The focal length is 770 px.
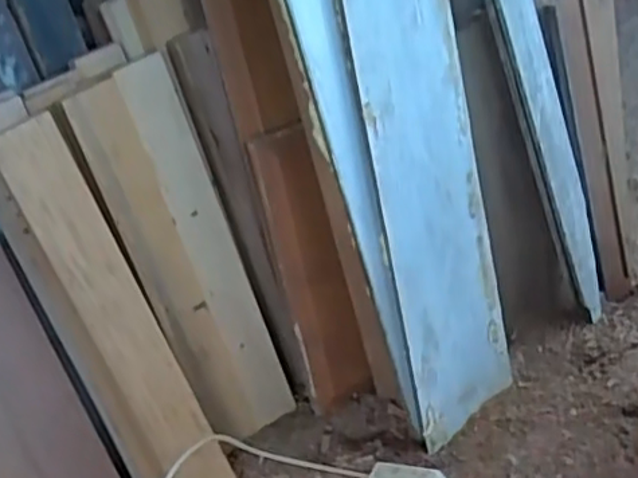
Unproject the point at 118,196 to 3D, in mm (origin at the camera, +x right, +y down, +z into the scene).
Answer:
(-330, -70, 1258)

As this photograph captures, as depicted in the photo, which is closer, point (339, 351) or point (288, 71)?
point (288, 71)

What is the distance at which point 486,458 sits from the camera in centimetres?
148.5

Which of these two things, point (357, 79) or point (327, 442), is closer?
point (357, 79)

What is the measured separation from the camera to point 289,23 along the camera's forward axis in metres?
1.151

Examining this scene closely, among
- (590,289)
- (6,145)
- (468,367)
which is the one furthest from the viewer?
(590,289)

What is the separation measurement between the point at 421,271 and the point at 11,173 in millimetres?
739

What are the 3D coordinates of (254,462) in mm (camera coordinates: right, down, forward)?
(-125, 433, 1485)

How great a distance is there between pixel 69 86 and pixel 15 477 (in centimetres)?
69.9

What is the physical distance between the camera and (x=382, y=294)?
139.0cm

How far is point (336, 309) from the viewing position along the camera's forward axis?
1.490 metres

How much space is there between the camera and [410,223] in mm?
1399

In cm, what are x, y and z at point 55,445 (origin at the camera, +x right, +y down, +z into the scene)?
(-48.3, 37.9, 139.6)

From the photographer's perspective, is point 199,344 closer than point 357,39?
No

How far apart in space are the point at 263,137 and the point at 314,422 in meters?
0.590

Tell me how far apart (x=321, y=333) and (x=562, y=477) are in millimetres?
532

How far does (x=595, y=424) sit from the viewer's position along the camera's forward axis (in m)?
1.573

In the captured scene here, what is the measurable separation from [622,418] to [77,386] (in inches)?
42.30

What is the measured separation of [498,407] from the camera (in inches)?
61.73

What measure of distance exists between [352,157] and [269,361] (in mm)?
504

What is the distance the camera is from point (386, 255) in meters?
1.370

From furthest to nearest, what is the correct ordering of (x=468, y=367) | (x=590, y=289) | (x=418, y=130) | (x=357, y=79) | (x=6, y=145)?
(x=590, y=289)
(x=468, y=367)
(x=418, y=130)
(x=357, y=79)
(x=6, y=145)

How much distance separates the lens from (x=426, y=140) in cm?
135.7
